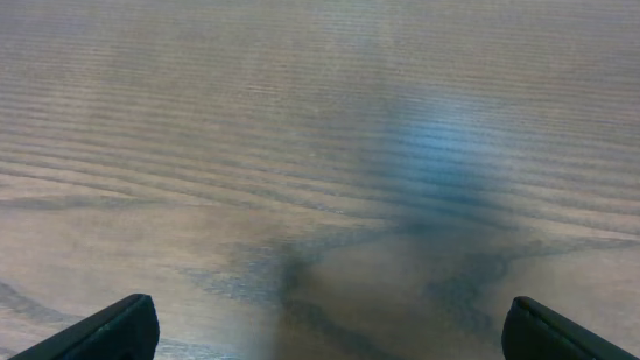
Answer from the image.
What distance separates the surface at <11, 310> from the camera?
18.8 cm
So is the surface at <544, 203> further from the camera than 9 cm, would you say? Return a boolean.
True
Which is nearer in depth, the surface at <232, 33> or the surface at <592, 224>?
The surface at <592, 224>
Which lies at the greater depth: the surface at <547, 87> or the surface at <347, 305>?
The surface at <547, 87>
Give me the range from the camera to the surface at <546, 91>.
22.5 cm
